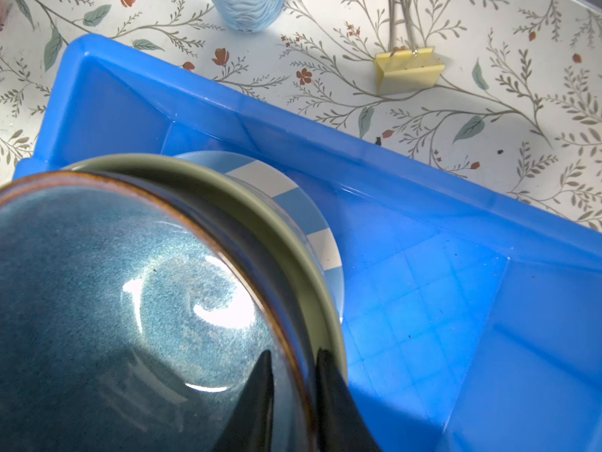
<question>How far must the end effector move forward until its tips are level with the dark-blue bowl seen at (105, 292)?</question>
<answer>0.037 m more.</answer>
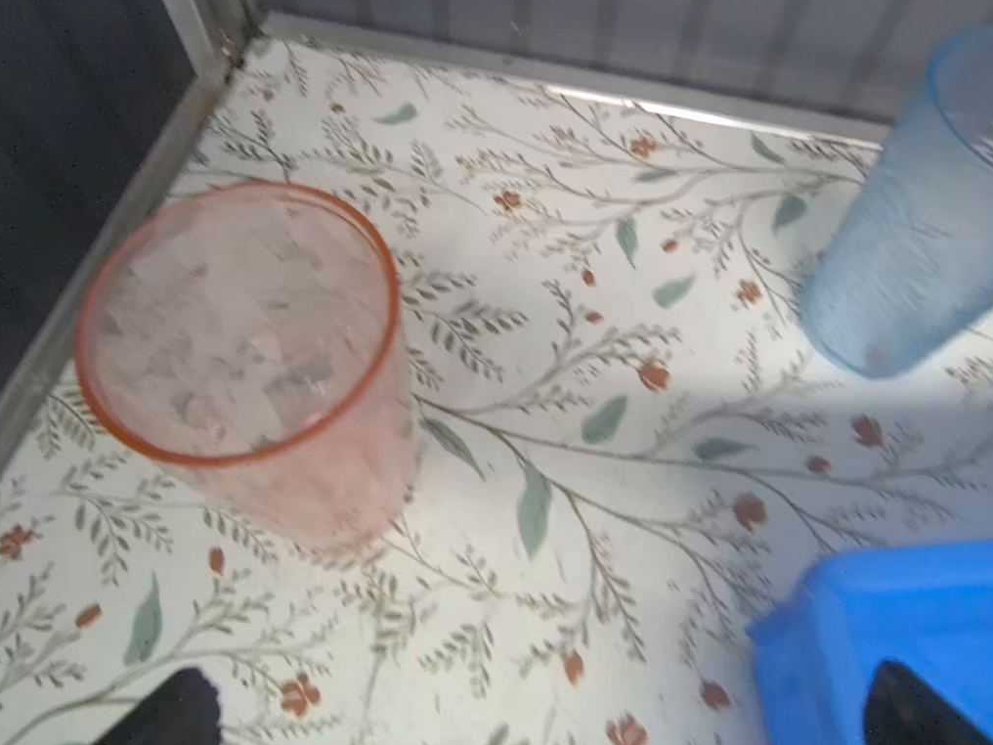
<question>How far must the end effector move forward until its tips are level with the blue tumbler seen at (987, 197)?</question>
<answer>0.156 m more.</answer>
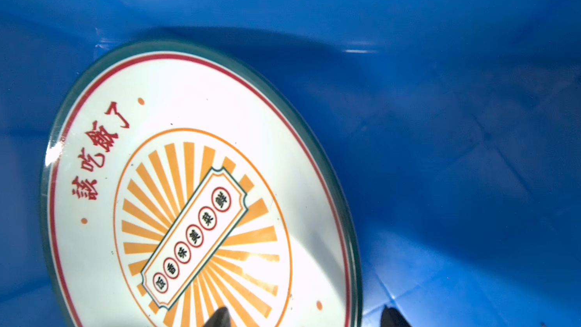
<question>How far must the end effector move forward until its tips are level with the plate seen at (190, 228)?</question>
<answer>0.056 m more.</answer>
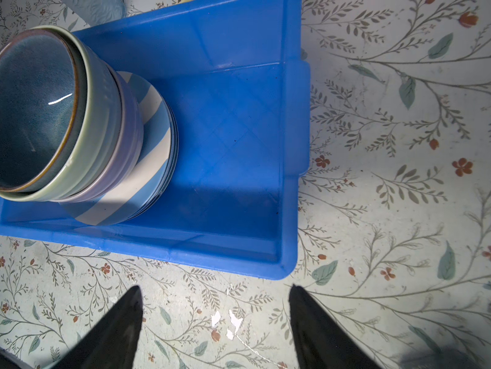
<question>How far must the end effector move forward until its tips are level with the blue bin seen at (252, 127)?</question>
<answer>0.211 m more.</answer>
